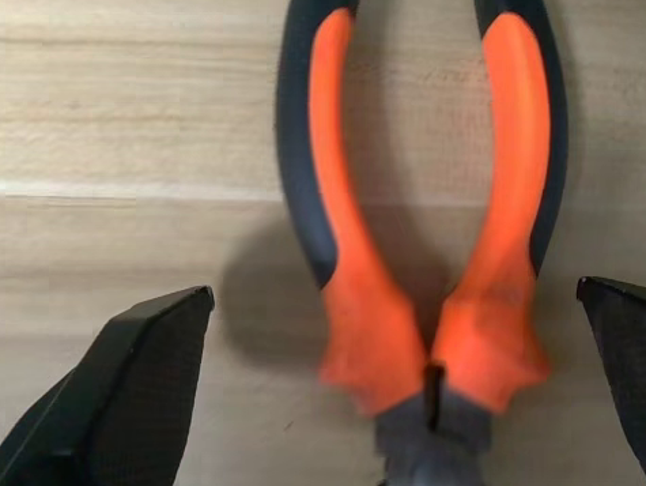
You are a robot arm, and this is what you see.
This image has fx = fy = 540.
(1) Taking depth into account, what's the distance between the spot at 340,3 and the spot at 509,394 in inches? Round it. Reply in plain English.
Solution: That's roughly 3 inches.
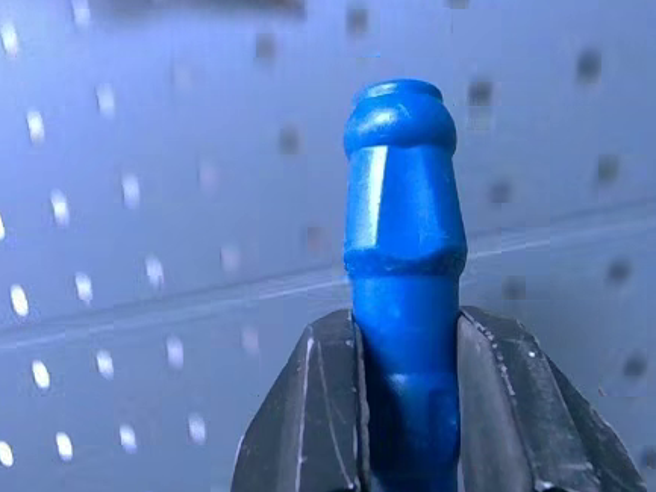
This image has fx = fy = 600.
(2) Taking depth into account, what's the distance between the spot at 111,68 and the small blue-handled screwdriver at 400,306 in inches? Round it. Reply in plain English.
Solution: That's roughly 4 inches.
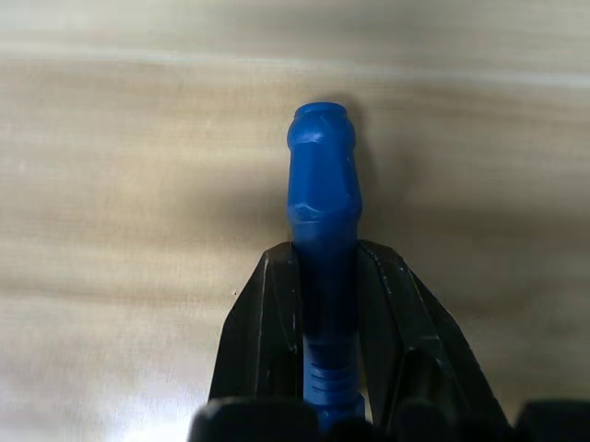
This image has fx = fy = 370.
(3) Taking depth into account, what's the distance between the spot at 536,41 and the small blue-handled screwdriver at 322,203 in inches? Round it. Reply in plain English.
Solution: That's roughly 4 inches.
